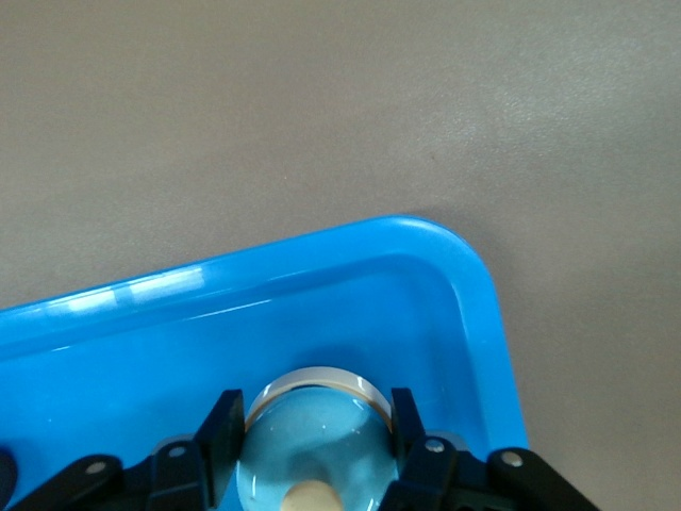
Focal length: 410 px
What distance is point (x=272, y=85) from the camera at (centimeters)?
~17.8 cm.
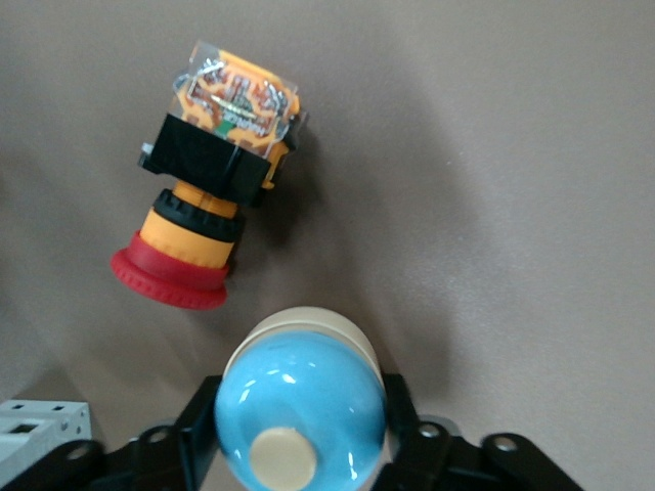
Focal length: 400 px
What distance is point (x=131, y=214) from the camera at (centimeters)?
~15.2 cm.
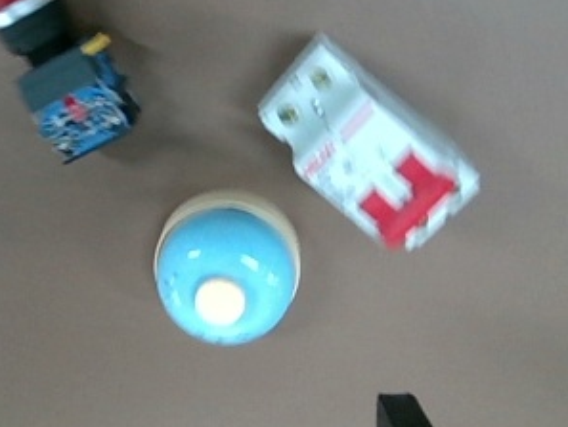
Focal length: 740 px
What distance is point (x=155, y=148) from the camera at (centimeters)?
~31.8 cm.
